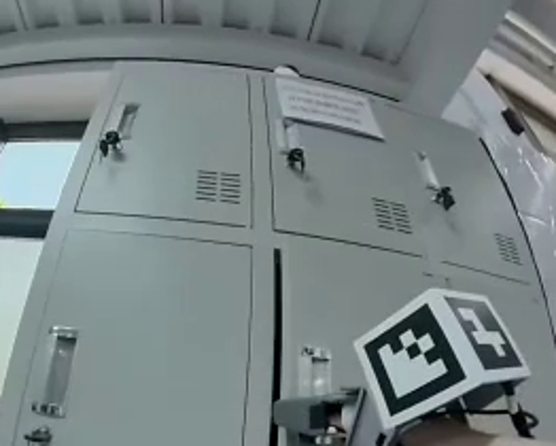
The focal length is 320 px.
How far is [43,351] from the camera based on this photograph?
27.6 cm

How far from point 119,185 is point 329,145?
1.248 ft

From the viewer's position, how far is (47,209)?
113.9 cm

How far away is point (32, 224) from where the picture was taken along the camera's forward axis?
42.29 inches

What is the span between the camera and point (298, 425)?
0.785 feet

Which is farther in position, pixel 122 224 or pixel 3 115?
pixel 3 115

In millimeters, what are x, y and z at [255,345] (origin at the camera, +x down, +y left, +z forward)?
(142, 21, 364)

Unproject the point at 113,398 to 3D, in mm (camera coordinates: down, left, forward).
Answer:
(184, 170, 274)

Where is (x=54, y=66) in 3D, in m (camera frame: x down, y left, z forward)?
(-0.846, 1.002, 1.330)

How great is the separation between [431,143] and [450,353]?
0.68 meters

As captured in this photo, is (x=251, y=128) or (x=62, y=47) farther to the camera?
(x=62, y=47)

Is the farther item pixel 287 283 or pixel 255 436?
pixel 287 283

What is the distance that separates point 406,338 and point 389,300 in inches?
10.92

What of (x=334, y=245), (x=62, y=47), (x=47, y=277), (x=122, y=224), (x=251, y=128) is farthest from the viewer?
(x=62, y=47)

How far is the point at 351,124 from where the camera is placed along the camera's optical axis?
2.274 ft

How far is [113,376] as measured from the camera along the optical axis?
0.945 feet

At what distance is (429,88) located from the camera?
5.371 ft

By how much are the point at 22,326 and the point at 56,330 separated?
0.05 metres

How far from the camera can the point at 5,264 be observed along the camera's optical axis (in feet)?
3.45

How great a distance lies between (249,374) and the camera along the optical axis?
1.115 ft

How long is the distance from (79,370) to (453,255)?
0.60 meters

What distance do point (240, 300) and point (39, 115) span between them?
1743 mm

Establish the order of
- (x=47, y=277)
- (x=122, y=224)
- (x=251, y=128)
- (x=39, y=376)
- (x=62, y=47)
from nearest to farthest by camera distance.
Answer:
(x=39, y=376) < (x=47, y=277) < (x=122, y=224) < (x=251, y=128) < (x=62, y=47)
